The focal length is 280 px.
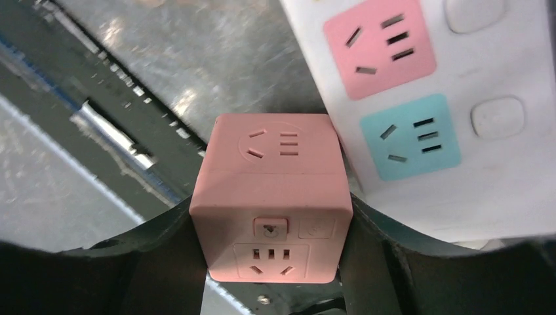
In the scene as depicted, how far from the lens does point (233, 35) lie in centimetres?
15.4

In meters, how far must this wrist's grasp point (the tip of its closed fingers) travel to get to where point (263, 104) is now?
0.053

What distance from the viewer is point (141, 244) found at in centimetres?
7.3

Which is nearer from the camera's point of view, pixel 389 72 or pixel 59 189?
pixel 389 72

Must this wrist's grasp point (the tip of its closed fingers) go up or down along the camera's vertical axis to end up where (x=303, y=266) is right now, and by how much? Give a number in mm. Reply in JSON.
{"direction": "down", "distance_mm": 29}

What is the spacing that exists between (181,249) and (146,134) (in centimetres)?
14.5

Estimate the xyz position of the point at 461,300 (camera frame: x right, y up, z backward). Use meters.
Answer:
(0.033, -0.026, -0.051)

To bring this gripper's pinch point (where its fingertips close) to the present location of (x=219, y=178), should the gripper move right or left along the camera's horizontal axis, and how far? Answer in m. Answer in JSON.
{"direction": "left", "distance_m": 0.020}

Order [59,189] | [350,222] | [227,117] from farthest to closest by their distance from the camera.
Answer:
[59,189]
[227,117]
[350,222]

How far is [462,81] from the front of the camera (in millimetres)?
104

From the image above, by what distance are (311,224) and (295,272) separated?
1.35 inches

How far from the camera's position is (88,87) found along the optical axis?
0.208m

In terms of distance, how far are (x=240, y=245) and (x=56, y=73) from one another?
206 millimetres

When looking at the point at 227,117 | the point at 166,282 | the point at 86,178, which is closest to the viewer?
the point at 166,282

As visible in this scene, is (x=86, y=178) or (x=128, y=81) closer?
(x=128, y=81)

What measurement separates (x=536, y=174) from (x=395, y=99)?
0.064 meters

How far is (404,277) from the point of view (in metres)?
0.065

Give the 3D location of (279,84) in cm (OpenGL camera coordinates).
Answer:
(0.2, 4.2, -16.0)

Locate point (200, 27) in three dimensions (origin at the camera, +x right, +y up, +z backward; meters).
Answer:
(-0.042, 0.073, -0.158)

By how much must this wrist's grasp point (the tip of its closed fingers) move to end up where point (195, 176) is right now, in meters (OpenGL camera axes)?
(-0.061, 0.003, -0.069)

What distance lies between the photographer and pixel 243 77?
0.165 metres

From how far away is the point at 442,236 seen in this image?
14.1 centimetres

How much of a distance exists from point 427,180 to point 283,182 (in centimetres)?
7.0

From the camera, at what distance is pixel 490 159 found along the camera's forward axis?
0.378 feet

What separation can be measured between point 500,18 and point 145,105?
0.198 m

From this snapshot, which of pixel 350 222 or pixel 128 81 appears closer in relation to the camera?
pixel 350 222

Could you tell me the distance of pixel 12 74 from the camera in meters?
0.223
